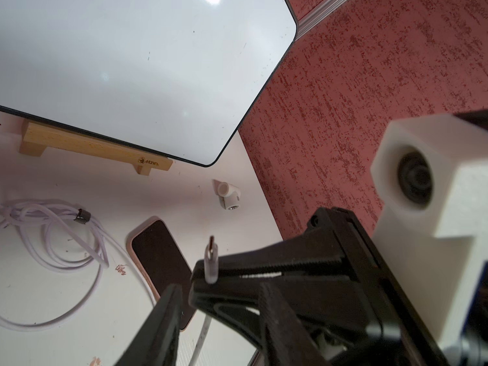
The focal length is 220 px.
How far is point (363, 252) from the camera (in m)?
0.13
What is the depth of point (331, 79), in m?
0.72
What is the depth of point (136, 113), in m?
0.30
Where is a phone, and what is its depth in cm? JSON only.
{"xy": [153, 249], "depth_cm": 33.2}
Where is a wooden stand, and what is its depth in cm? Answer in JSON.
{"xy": [40, 136], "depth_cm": 23.1}
